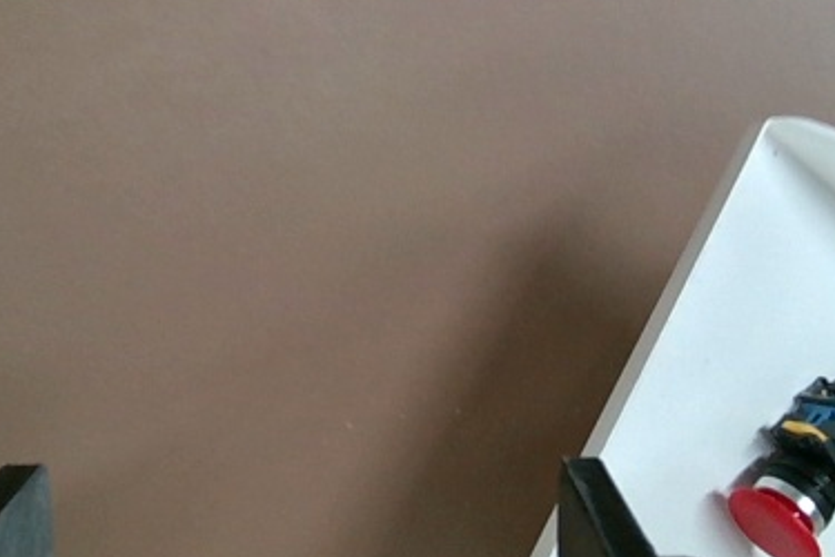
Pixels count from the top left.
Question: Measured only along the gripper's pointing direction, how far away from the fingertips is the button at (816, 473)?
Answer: 7.0 in

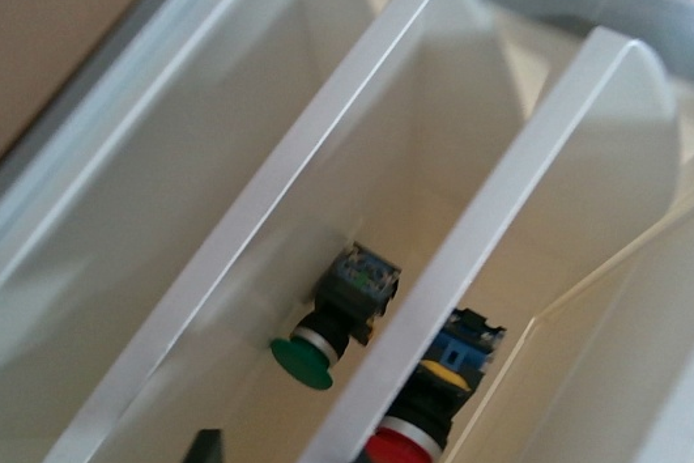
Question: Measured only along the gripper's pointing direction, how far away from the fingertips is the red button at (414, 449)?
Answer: 1.4 in

